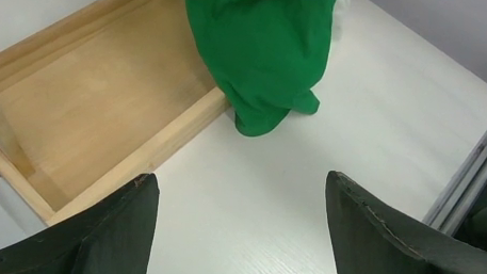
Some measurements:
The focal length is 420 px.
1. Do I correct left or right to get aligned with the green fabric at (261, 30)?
right
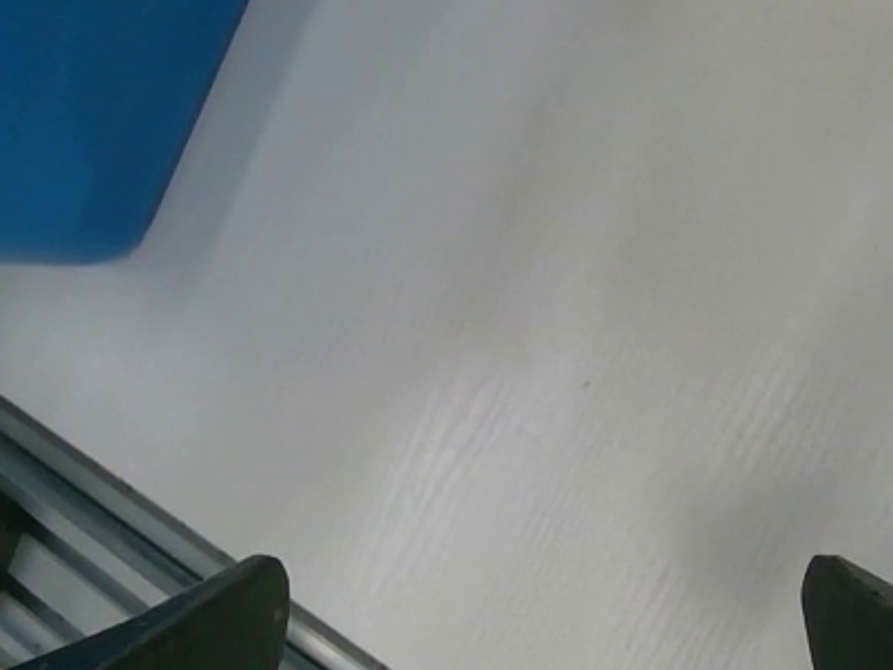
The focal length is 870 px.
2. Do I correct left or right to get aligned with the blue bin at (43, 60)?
left
